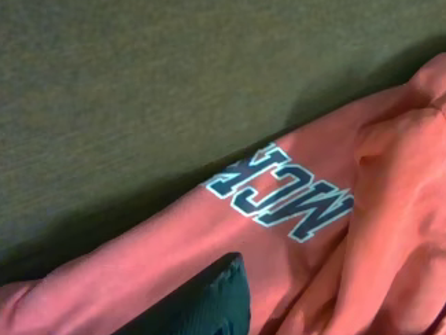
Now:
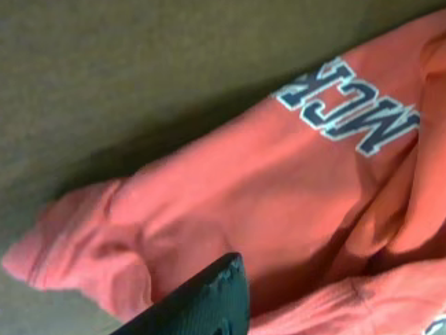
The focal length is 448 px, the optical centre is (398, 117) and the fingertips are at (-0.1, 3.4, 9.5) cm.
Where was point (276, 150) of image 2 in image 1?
[204, 240]
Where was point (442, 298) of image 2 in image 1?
out of view
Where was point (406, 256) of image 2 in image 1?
out of view
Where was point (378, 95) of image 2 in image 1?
[313, 179]
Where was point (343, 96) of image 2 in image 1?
[277, 182]
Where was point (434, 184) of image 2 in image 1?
[365, 272]
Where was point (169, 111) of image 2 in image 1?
[94, 206]
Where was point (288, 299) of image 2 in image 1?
out of view
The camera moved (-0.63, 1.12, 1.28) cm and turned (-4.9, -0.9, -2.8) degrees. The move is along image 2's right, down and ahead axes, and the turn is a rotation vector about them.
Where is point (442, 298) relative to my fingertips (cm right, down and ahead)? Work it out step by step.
Match in image 1: out of view, so can't triangulate
Depth ≈ 25.9 cm
Right of the camera = (x - centre x) × depth / focal length = (442 - 398) × 25.9 / 448 = 2.5 cm
Down from the camera = (y - centre y) × depth / focal length = (298 - 117) × 25.9 / 448 = 10.5 cm
From the fingertips = (right, down, depth) - fingertips = (2.5, 10.5, 25.9) - (-0.1, 3.4, 9.5) = (2.6, 7.1, 16.4) cm
Between the fingers? no
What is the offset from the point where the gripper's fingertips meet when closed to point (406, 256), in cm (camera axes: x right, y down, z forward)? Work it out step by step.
Match in image 1: out of view, so can't triangulate
Depth ≈ 24.8 cm
Right of the camera = (x - centre x) × depth / focal length = (406 - 398) × 24.8 / 448 = 0.4 cm
Down from the camera = (y - centre y) × depth / focal length = (256 - 117) × 24.8 / 448 = 7.7 cm
From the fingertips = (right, down, depth) - fingertips = (0.4, 7.7, 24.8) - (-0.1, 3.4, 9.5) = (0.5, 4.3, 15.3) cm
Between the fingers? no
